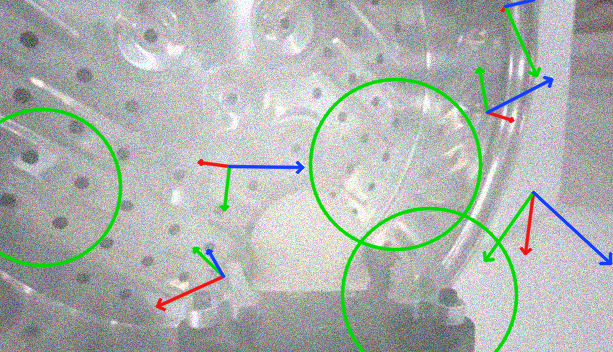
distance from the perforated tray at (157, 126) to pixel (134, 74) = 28 mm
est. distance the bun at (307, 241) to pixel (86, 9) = 170 mm
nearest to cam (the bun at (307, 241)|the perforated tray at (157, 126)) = the perforated tray
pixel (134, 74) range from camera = 182 mm
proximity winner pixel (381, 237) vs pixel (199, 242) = pixel (199, 242)
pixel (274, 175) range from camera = 233 mm
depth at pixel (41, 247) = 183 mm
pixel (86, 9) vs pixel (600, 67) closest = pixel (86, 9)
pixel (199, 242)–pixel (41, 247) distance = 80 mm
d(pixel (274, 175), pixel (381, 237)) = 98 mm
